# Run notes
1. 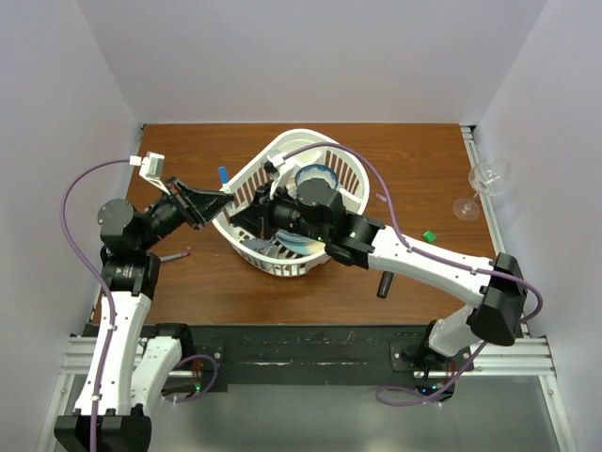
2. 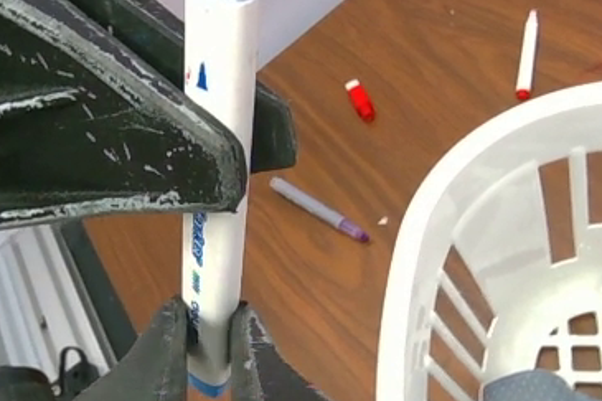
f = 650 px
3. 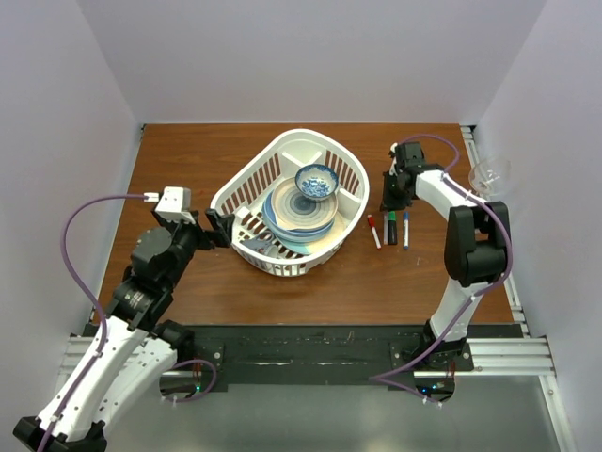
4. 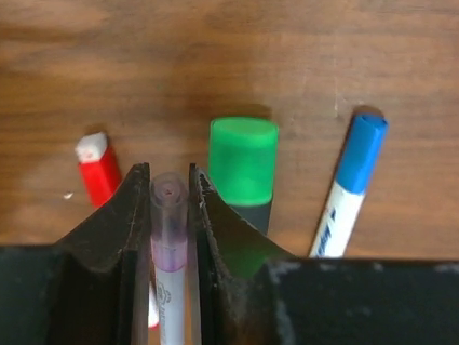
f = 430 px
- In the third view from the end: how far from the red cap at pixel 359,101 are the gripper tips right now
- 431 mm.
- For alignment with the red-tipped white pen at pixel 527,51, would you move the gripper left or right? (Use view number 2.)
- Right.
